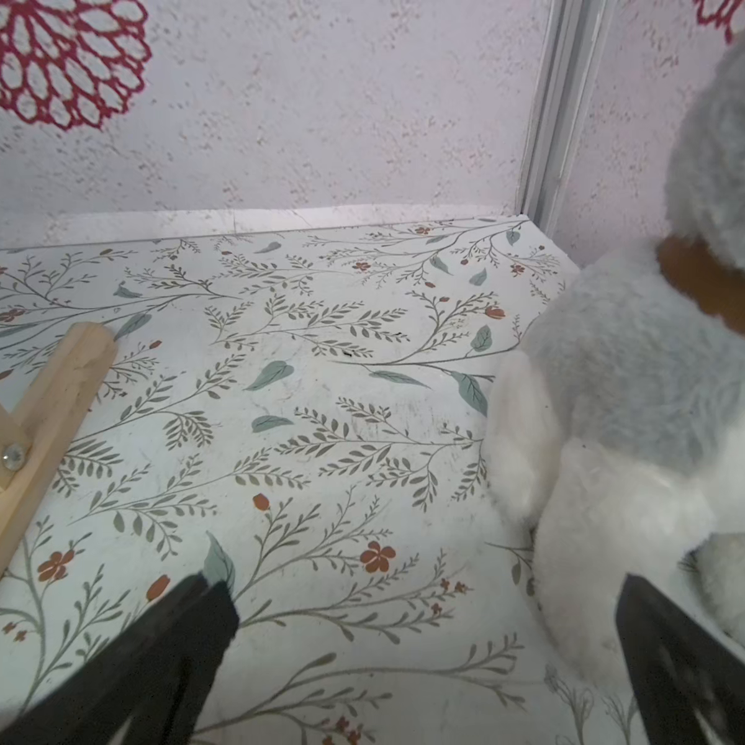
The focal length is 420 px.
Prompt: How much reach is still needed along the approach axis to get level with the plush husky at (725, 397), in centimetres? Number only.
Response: 3.5

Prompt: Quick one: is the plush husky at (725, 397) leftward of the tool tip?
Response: No

